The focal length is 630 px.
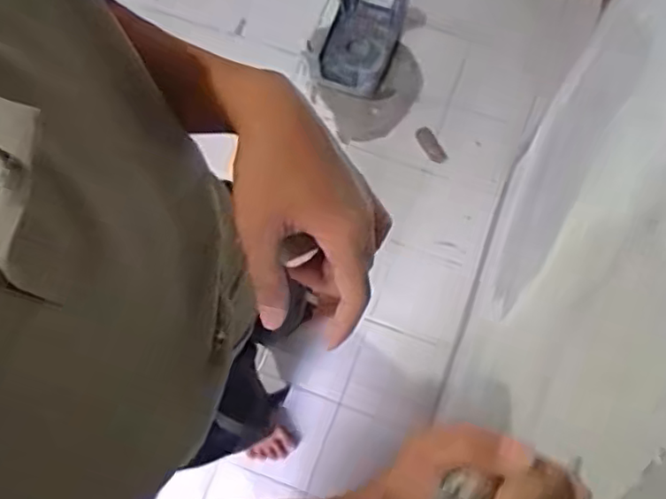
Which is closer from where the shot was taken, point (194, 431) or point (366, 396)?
point (194, 431)

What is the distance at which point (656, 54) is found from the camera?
122.4 centimetres

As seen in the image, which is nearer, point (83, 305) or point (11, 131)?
point (11, 131)

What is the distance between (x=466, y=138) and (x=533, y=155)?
0.607ft

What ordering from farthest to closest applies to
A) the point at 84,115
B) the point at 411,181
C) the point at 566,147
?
the point at 411,181
the point at 566,147
the point at 84,115

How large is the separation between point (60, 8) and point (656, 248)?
0.395 metres

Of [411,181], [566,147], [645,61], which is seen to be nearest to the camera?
[645,61]

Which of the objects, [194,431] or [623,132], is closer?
[194,431]

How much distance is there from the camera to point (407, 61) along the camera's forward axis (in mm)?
1723

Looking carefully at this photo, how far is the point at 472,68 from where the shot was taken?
5.363 ft

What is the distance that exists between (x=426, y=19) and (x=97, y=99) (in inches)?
61.71

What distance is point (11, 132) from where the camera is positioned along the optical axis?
0.695 ft

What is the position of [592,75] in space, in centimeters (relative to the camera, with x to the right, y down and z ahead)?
(54.0, -36.2, 133.7)

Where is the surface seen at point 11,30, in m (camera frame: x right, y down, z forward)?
(-0.135, -0.092, 0.265)

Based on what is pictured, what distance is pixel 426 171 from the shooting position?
1.600 metres

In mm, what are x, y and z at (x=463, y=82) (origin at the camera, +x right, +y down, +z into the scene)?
(335, -426, 1634)

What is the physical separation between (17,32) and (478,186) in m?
1.375

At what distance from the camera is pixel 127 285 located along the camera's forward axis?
0.357 meters

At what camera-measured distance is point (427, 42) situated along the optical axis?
68.08 inches

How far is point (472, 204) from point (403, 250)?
200 mm

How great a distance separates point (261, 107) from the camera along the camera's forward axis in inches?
14.55

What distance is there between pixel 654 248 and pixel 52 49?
39.4 cm

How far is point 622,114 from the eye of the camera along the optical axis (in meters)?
1.289
